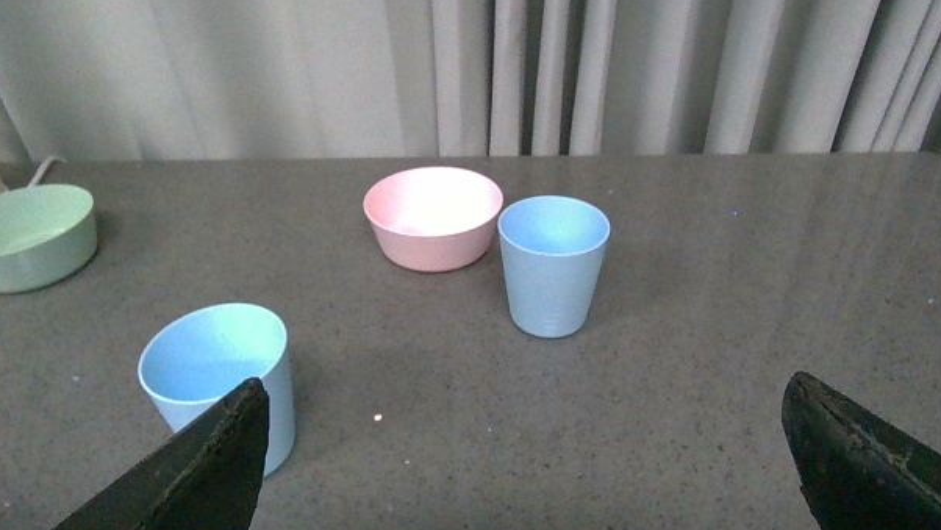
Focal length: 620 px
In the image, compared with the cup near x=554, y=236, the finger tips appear lower.
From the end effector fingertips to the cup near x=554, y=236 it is 14.6 inches.
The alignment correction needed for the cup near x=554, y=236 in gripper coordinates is 2.0 inches to the right and 6.0 inches down.
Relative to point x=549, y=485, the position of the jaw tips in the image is higher.
